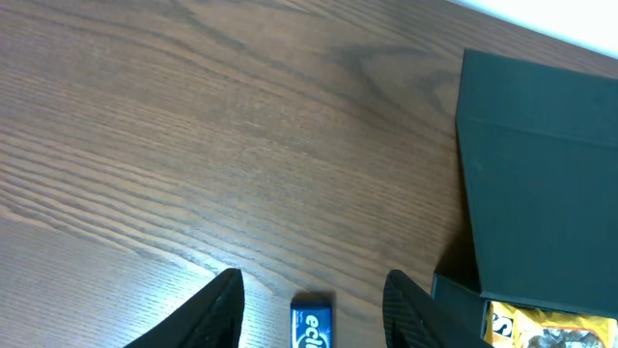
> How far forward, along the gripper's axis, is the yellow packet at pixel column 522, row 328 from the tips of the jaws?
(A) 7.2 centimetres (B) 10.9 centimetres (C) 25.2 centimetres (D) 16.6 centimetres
B
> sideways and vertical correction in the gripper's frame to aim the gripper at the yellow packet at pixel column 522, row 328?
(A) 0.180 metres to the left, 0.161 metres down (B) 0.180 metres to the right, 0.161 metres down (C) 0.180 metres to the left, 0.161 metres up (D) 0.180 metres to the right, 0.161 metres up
B
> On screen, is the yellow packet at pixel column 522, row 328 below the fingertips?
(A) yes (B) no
A
